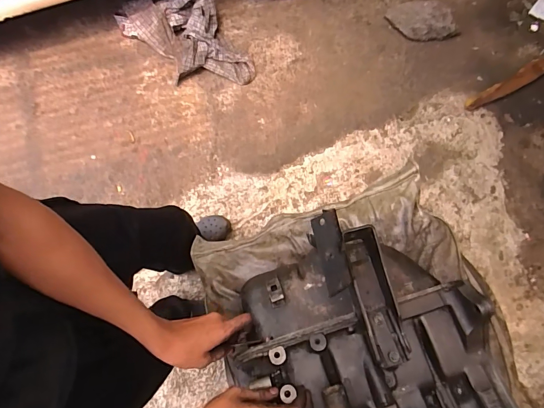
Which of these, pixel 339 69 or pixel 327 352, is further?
pixel 339 69

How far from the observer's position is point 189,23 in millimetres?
1301

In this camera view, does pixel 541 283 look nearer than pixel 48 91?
Yes

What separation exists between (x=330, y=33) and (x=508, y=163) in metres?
0.832

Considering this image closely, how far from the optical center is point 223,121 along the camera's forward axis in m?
1.314

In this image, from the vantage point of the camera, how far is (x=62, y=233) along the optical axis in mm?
360

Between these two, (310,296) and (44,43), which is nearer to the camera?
(310,296)

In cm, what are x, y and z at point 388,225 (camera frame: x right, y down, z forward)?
(22.2, 4.1, 67.6)

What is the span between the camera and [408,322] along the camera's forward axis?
1.698 ft

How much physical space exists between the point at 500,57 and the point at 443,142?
0.408 meters

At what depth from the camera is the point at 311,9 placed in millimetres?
1391

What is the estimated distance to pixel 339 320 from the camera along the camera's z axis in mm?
516

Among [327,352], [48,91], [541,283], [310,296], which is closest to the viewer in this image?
[327,352]

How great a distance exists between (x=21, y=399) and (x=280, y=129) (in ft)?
3.653

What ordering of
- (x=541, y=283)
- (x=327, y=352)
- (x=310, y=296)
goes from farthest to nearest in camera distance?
(x=541, y=283) > (x=310, y=296) > (x=327, y=352)

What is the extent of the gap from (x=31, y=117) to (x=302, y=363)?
4.362ft

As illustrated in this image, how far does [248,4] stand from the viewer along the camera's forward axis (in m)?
1.408

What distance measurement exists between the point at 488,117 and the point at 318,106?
0.628 m

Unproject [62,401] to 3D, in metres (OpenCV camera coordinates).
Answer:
(-0.207, 0.196, 0.362)

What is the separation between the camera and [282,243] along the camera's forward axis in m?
0.695

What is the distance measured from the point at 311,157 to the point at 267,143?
0.544 feet

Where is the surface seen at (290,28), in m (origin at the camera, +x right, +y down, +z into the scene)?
(0.075, -0.707, 1.424)

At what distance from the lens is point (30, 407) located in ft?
1.088
